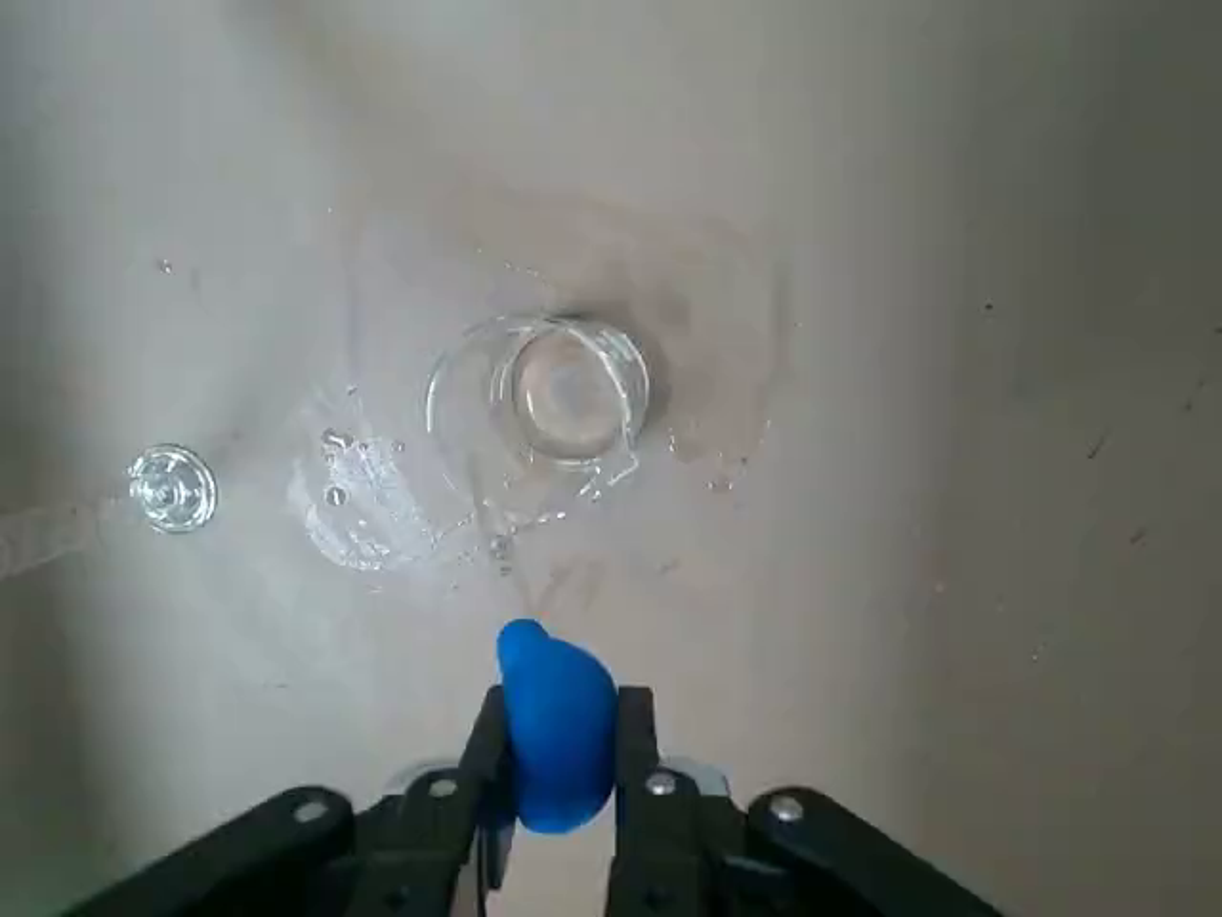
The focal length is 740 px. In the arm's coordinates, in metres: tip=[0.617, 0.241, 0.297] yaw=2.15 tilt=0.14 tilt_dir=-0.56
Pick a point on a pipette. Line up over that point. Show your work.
Pipette: at (556, 725)
Going straight down, the gripper lands at: (573, 720)
Gap right in the image ≈ 0.002 m
Gap up in the image ≈ 0.012 m
Image right, in the arm's axes = (cos(yaw), sin(yaw)) = (cos(2.15), sin(2.15)) = (-0.547, 0.837)
Image up, in the arm's axes = (-sin(yaw), cos(yaw)) = (-0.837, -0.547)
Move = gap right * image right + gap up * image up = 0.002 * (-0.547, 0.837) + 0.012 * (-0.837, -0.547) = (-0.011, -0.005) m
Target = tip + move = (0.617, 0.241) + (-0.011, -0.005) = (0.606, 0.236) m
Length of the move = sqrt((-0.011)^2 + (-0.005)^2) = 0.012 m
Lined up before the move (within 0.02 m)? 0.012 < 0.02, so yes
